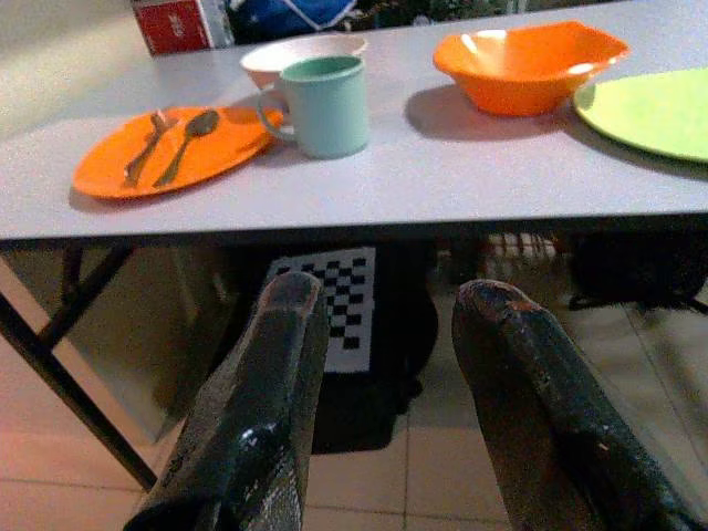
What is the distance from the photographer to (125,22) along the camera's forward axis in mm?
890

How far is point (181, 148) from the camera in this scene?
19.12 inches

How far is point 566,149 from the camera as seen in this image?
15.28 inches

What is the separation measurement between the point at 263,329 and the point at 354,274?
0.899 meters

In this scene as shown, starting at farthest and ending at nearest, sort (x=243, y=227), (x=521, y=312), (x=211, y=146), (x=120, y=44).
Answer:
(x=120, y=44) → (x=211, y=146) → (x=243, y=227) → (x=521, y=312)

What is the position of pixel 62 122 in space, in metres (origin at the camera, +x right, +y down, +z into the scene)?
(-0.432, -0.207, 0.659)

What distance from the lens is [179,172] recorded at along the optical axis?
0.450m

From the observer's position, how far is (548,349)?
69 millimetres

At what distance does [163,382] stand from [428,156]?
840 millimetres

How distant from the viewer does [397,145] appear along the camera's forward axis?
43.9 cm

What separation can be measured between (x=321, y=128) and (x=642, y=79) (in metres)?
0.313

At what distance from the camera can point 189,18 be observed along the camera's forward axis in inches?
35.73

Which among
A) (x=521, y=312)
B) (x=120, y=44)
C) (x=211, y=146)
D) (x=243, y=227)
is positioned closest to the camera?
(x=521, y=312)

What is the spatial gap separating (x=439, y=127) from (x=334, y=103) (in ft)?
0.392

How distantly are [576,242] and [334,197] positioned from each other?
3.138 ft

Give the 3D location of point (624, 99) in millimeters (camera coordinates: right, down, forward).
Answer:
(249, -152, 416)

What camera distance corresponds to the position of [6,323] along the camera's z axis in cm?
55.9

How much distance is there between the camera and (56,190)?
1.553ft

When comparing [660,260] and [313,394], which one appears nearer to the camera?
[313,394]

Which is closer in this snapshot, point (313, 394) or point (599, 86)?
point (313, 394)

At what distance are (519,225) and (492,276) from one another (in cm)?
89.8

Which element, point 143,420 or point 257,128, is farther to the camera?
point 143,420

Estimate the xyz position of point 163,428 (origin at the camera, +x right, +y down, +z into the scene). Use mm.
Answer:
(-426, 367, 992)
